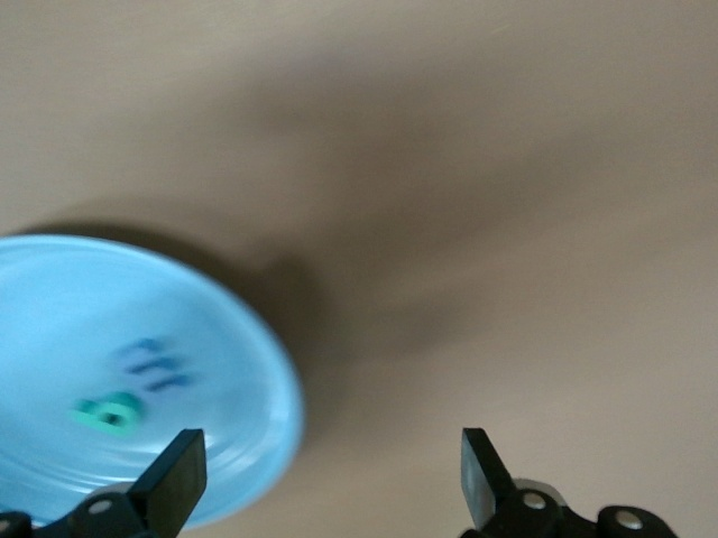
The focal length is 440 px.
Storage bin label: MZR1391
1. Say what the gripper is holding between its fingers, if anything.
Nothing, the gripper is empty
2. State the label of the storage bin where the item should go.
The storage bin label is MZR1391.
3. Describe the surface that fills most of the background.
It is a plain, smooth beige or greyish-tan surface with soft shadows on it.
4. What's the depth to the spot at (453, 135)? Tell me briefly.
Roughly 7.6 inches from the viewpoint.
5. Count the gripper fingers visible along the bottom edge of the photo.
Two fingers
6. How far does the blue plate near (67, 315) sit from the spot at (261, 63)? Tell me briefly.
Somewhere around 6.0 inches.
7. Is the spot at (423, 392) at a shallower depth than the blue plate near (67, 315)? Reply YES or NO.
NO
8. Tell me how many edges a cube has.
A cube has twelve edges.
